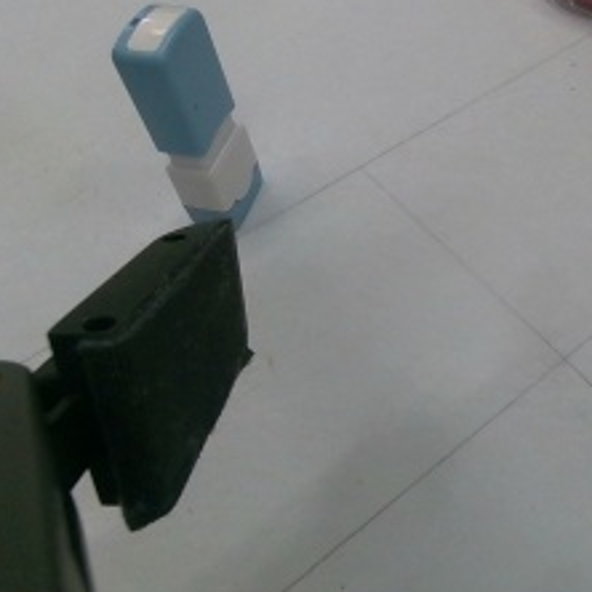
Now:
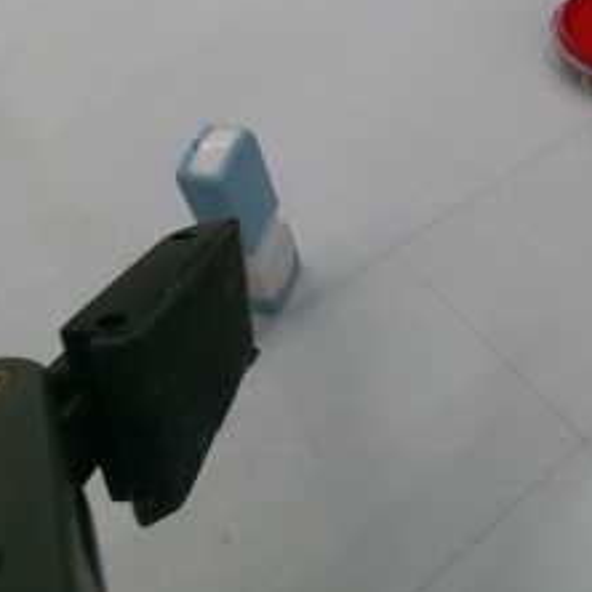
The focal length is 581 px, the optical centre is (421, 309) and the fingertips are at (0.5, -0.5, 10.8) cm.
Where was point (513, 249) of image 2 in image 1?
[491, 167]
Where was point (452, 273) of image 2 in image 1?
[424, 190]
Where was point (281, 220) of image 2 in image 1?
[238, 125]
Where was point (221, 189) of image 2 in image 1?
[163, 71]
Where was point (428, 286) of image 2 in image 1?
[398, 203]
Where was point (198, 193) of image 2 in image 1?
[137, 75]
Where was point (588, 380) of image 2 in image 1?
[567, 297]
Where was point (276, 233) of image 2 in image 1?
[232, 138]
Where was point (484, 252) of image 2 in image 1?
[459, 169]
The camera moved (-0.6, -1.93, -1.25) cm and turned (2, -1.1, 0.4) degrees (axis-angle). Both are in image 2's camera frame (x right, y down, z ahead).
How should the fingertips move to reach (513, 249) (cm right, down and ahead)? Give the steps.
Match in image 1: (491, 167)
Lens distortion: small
With the camera's turn undone = (491, 167) rotated by (-2, 1.1, -0.4) degrees = (501, 187)
Parallax in y = 187 - 249 = -62 px
Pixels from centre = 187 - 309 = -122 px
Depth = (focal length · move down - pixels from centre · move ahead) / parallax = (581 · (-1.93) - (-122) · (-1.25)) / (-62) = (-1121.33 - 152.5) / (-62) = -1273.83 / (-62) = 20.5 cm
Right of the camera = (x - centre x) · depth / focal length = (513 - 421) · 20.5 / 581 = 3.2 cm
Down from the camera = (y - centre y) · depth / focal length = (249 - 309) · 20.5 / 581 = -2.1 cm
Offset = (right, down, depth) - fingertips = (3.2, -2.1, 20.5) - (0.5, -0.5, 10.8) = (2.7, -1.6, 9.7) cm
Between the fingers? no
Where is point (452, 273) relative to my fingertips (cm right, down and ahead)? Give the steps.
Match in image 1: (424, 190)
Lens distortion: small
With the camera's turn undone = (424, 190) rotated by (-2, 1.1, -0.4) degrees = (434, 211)
Parallax in y = 211 - 273 = -62 px
Pixels from centre = 211 - 309 = -98 px
Depth = (focal length · move down - pixels from centre · move ahead) / parallax = (581 · (-1.93) - (-98) · (-1.25)) / (-62) = (-1121.33 - 122.5) / (-62) = -1243.83 / (-62) = 20.1 cm
Right of the camera = (x - centre x) · depth / focal length = (452 - 421) · 20.1 / 581 = 1.1 cm
Down from the camera = (y - centre y) · depth / focal length = (273 - 309) · 20.1 / 581 = -1.2 cm
Offset = (right, down, depth) - fingertips = (1.1, -1.2, 20.1) - (0.5, -0.5, 10.8) = (0.6, -0.7, 9.3) cm
Between the fingers? no
